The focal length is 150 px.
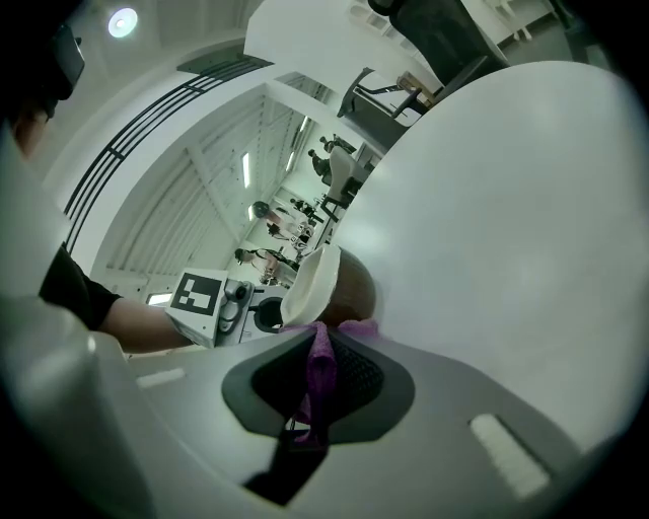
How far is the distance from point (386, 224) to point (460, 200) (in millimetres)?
103

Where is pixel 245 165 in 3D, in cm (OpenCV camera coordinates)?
(-171.5, -200.0, 292.1)

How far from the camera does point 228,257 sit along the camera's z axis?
561.5cm

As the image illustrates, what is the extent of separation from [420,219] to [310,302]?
140mm

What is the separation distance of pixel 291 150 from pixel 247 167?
2.740 metres

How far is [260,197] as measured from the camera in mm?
5172

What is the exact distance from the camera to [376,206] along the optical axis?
253 mm

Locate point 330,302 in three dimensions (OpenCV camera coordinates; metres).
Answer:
(0.006, 0.039, 0.124)

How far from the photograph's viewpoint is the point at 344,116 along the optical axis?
5.067 feet

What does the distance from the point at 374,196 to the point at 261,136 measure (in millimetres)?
4497

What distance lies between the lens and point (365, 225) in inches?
10.24

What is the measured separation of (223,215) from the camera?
147.10 inches

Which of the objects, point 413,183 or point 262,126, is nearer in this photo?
point 413,183

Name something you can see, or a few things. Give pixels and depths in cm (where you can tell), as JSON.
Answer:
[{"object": "cloth", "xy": [321, 376]}, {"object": "mug", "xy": [325, 287], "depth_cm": 12.0}]

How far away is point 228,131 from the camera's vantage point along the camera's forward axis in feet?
6.729

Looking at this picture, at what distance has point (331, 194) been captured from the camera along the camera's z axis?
125.3cm

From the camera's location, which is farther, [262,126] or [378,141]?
[262,126]

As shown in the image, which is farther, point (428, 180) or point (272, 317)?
point (272, 317)
